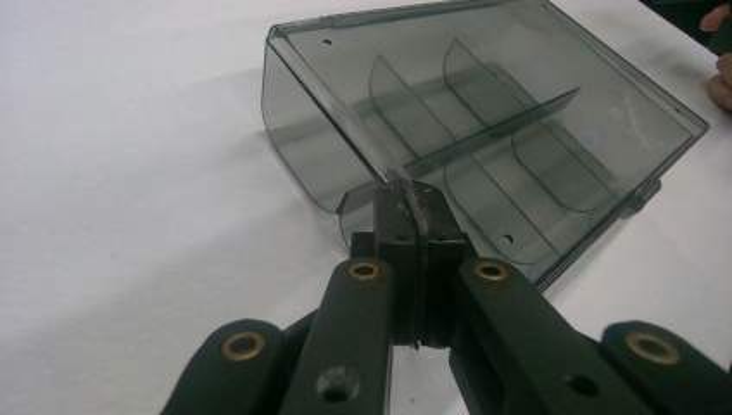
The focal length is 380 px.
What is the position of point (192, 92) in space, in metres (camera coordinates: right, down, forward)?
(-0.080, -0.053, 0.172)

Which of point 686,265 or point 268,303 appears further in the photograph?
point 686,265

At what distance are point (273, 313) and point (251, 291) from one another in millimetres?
11

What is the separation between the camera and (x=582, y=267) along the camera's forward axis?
18.6 cm

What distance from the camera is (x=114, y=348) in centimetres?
11.1

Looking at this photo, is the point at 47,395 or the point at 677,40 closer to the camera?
the point at 47,395

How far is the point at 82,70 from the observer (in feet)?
0.52

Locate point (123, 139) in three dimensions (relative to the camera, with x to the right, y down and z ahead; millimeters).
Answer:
(-97, -27, 149)

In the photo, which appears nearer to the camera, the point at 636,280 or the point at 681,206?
the point at 636,280

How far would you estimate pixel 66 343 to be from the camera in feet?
0.35

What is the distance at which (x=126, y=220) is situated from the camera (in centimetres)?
13.2

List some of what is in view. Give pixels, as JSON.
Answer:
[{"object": "box", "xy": [484, 130]}]

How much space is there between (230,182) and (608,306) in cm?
18.2

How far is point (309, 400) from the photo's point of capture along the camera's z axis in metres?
0.05

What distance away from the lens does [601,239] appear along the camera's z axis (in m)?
0.20

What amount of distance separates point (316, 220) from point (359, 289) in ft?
0.29

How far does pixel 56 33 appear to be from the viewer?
0.17 meters

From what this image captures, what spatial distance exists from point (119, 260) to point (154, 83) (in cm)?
8.6
